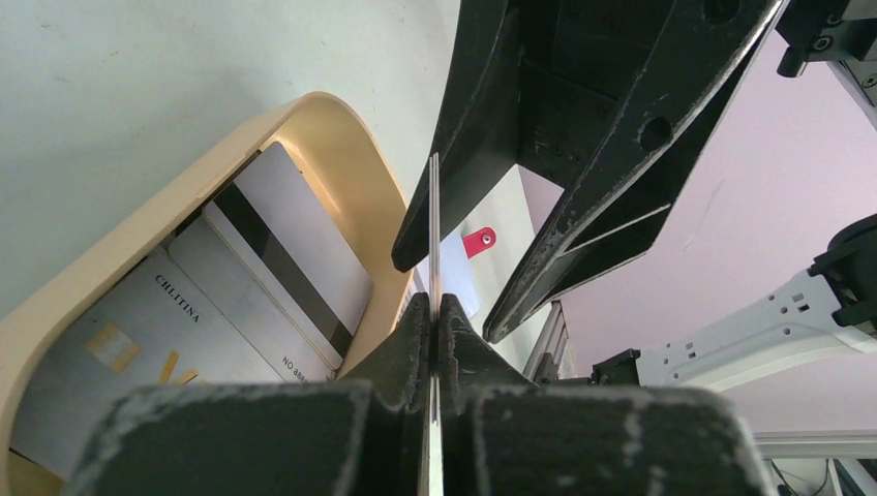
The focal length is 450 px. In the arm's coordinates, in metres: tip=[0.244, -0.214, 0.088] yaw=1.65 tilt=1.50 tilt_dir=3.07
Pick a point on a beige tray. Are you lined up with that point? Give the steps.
Beige tray: pixel (318, 128)
Spot straight below the gripper: (436, 302)
Error right in the picture: about -0.011 m
Error up in the picture: about 0.096 m
Picture right, in the arm's axes = (cos(yaw), sin(yaw)) = (cos(1.65), sin(1.65)) = (-0.079, 0.997)
Picture up, in the arm's axes = (-sin(yaw), cos(yaw)) = (-0.997, -0.079)
Move = error right * picture right + error up * picture up = -0.011 * (-0.079, 0.997) + 0.096 * (-0.997, -0.079) = (-0.095, -0.019) m
New position = tip + move = (0.244, -0.214) + (-0.095, -0.019) = (0.149, -0.233) m
Length of the move = sqrt((-0.095)^2 + (-0.019)^2) = 0.097 m
Lined up (within 0.02 m)? 0.097 >= 0.02, so no
